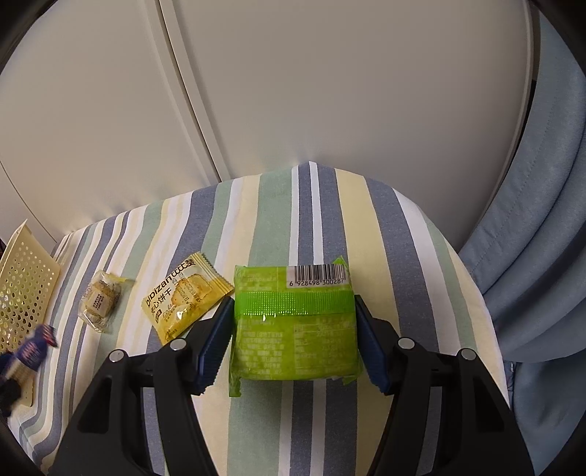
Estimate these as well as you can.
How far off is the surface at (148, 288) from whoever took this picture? ~17.5 cm.
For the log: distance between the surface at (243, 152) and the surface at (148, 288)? ~16.4 cm.
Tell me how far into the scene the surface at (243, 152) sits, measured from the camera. ~21.6 cm.
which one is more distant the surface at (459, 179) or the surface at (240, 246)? The surface at (459, 179).
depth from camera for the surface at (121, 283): ~18.1 cm.
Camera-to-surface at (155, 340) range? ~14.2 cm.
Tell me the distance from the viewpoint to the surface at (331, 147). ~21.5 cm.
